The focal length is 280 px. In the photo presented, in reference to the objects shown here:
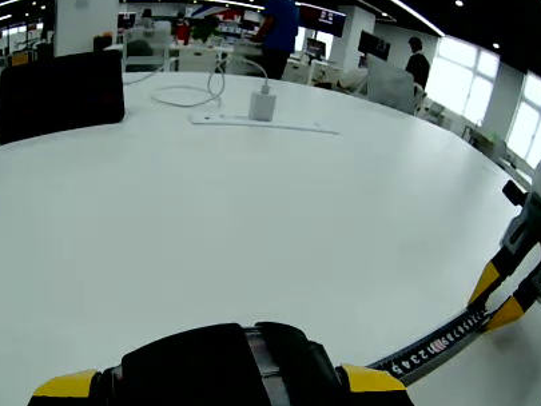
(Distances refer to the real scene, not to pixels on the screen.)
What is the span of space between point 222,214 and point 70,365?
17.4 cm

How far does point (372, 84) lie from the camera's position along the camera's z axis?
1.758m

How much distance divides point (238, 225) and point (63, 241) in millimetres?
148

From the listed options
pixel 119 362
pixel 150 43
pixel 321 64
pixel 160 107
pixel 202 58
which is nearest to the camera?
pixel 119 362

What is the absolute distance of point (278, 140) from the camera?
0.430m

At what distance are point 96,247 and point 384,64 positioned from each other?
207.4 centimetres

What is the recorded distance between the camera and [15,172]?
235mm

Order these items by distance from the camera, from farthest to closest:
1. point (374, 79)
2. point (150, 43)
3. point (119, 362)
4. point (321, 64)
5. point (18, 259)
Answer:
1. point (321, 64)
2. point (150, 43)
3. point (374, 79)
4. point (18, 259)
5. point (119, 362)

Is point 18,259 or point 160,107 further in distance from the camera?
point 160,107

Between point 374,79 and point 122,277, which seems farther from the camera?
point 374,79

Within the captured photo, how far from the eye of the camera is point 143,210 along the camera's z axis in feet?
0.756

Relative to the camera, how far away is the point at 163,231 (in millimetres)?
214

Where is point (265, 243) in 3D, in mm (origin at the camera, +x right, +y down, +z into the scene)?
(-4, 33, 228)

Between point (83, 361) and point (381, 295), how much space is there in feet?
0.704

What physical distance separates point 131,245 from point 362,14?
726.9cm

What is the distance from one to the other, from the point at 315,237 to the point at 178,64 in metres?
3.392

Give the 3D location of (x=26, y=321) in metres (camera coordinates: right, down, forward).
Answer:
(-0.151, 0.071, 0.116)

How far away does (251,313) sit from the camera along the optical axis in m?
0.171

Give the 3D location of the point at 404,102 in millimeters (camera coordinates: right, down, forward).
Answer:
(1006, -762, 1859)

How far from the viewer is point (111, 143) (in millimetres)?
325

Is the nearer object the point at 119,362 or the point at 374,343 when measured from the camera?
the point at 119,362

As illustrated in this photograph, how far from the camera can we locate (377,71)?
5.677 ft

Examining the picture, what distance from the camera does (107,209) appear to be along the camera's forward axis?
0.726ft
